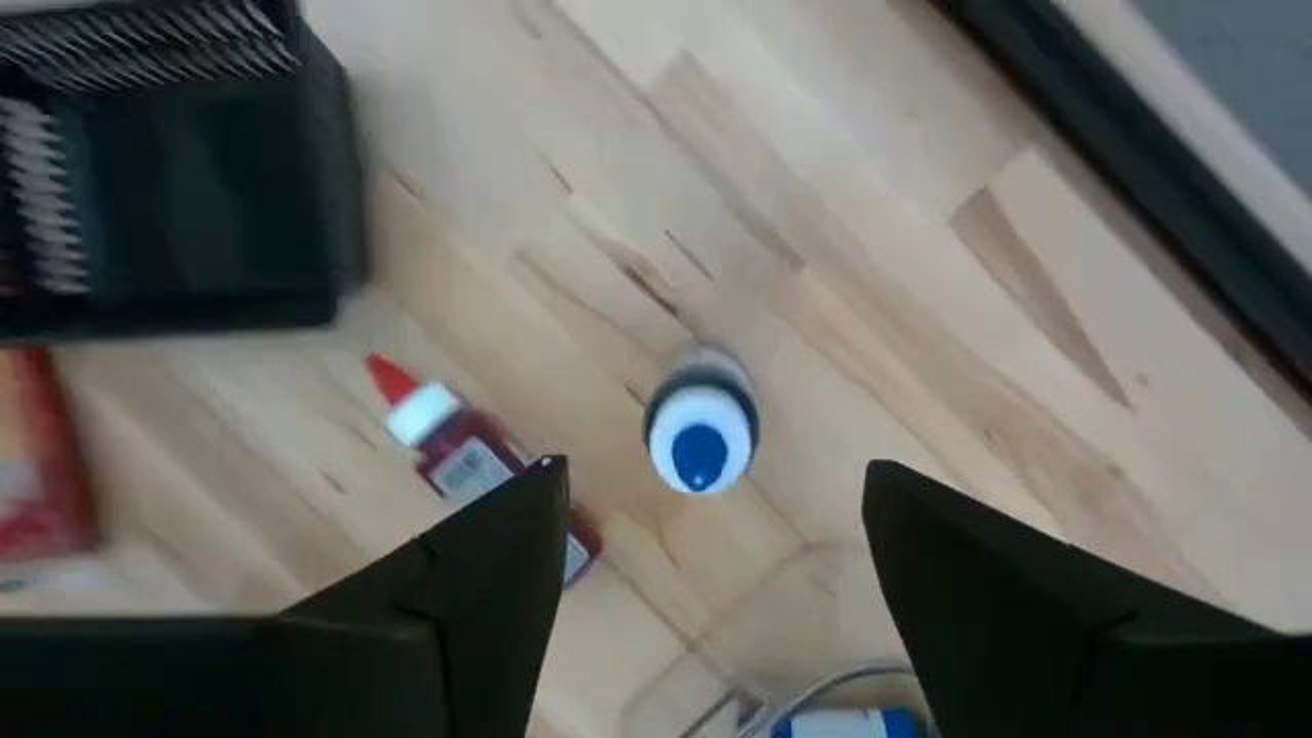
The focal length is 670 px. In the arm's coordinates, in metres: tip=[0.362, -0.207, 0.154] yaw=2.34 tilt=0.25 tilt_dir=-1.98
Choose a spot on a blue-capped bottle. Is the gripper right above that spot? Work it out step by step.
Blue-capped bottle: at (704, 421)
Where the gripper would land: (720, 409)
Offset right in the image ≈ -0.004 m
Offset up in the image ≈ -0.003 m
Image right, in the arm's axes = (cos(yaw), sin(yaw)) = (cos(2.34), sin(2.34)) = (-0.696, 0.718)
Image up, in the arm's axes = (-sin(yaw), cos(yaw)) = (-0.718, -0.696)
Move = offset right × image right + offset up × image up = -0.004 × (-0.696, 0.718) + (-0.003) × (-0.718, -0.696) = (0.005, -0.001) m
Goal = tip + move = (0.362, -0.207) + (0.005, -0.001) = (0.367, -0.208) m
Length of the move = √(0.005² + (-0.001)²) = 0.005 m
Lined up (within 0.02 m)? 0.005 < 0.02, so yes
